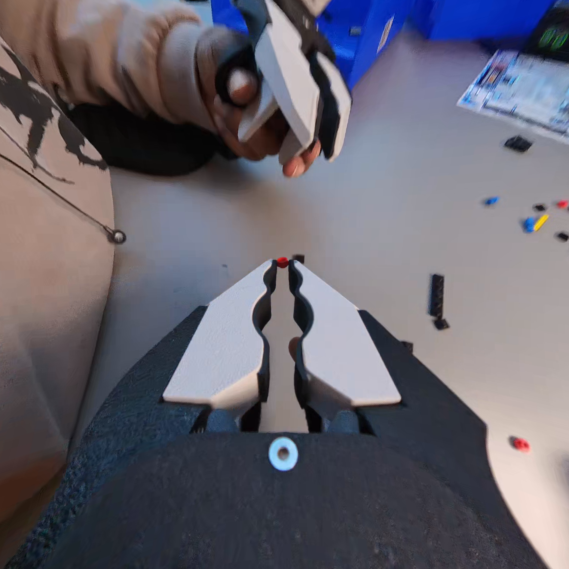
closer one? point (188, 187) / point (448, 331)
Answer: point (448, 331)
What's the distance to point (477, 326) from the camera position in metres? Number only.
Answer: 0.191
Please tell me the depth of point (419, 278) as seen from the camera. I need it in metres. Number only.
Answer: 0.209
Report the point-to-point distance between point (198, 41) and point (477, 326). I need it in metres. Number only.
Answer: 0.317
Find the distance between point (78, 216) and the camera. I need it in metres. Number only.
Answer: 0.194
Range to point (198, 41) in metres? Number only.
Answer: 0.193
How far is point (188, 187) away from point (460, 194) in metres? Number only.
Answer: 0.287
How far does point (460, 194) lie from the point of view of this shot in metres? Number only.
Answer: 0.255
